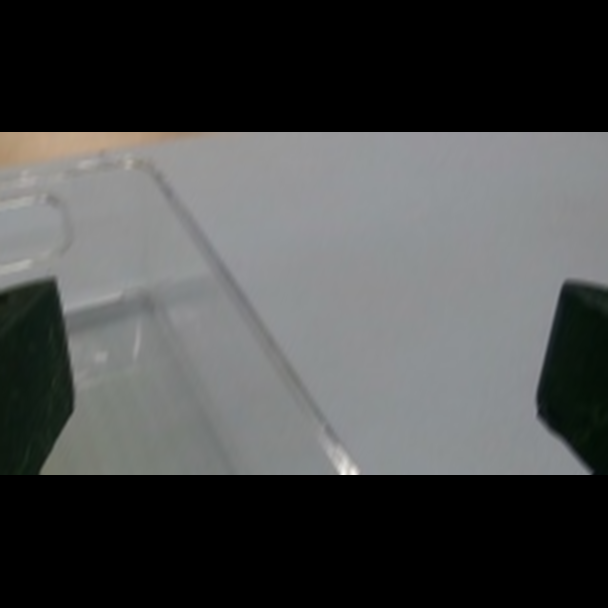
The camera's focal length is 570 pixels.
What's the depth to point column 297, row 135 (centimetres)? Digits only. 40.0
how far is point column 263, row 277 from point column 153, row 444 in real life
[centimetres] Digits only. 11.3
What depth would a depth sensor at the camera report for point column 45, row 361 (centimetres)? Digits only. 8.6
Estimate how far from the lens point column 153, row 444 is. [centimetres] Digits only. 22.5
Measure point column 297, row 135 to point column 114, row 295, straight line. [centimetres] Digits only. 18.8
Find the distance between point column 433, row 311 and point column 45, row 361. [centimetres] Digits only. 25.1
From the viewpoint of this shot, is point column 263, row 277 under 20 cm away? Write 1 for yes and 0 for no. 0
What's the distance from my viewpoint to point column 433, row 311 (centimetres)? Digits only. 31.2
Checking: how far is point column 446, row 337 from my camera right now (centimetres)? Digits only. 30.1
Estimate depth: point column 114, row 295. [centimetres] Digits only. 27.4
